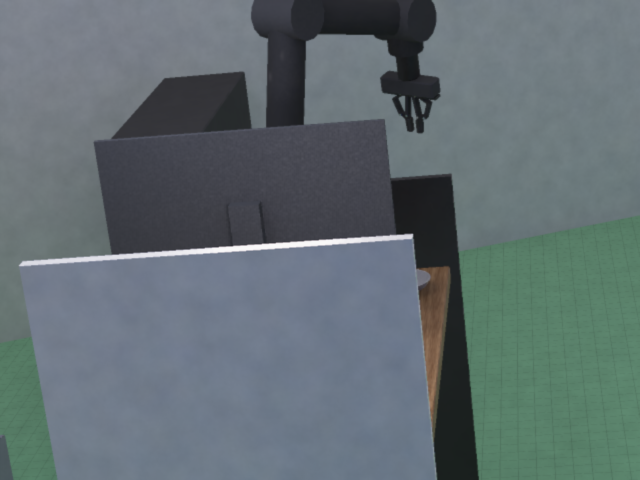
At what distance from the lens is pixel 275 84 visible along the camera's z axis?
9.832 feet

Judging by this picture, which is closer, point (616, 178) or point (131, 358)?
point (131, 358)

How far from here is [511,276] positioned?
548.6cm

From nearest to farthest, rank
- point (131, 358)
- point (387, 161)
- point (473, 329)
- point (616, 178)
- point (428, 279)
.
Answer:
point (131, 358)
point (387, 161)
point (428, 279)
point (473, 329)
point (616, 178)

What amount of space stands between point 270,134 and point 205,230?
0.709 ft

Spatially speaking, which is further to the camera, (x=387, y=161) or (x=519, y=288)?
(x=519, y=288)

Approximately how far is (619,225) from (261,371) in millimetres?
3691

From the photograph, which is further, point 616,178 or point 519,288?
point 616,178

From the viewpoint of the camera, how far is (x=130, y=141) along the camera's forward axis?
2823mm

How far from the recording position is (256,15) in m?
3.00

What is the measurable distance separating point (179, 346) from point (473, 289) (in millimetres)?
3114

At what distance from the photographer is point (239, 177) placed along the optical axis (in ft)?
9.24

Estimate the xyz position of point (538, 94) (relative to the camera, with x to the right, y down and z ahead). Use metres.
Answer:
(0.774, -0.516, 5.707)

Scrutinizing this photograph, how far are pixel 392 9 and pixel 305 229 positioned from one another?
22.08 inches

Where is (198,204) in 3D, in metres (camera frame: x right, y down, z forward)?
(-0.215, -0.063, 2.844)

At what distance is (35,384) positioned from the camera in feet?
16.54

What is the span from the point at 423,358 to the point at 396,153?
3319 mm

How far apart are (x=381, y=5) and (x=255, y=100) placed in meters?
2.32

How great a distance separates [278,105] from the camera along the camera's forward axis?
3.00 meters

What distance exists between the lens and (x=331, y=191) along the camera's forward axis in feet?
9.20

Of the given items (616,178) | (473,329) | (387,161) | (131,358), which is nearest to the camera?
(131,358)

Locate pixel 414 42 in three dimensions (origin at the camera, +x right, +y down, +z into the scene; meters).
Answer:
(0.188, -0.394, 3.210)

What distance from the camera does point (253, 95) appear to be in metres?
5.43
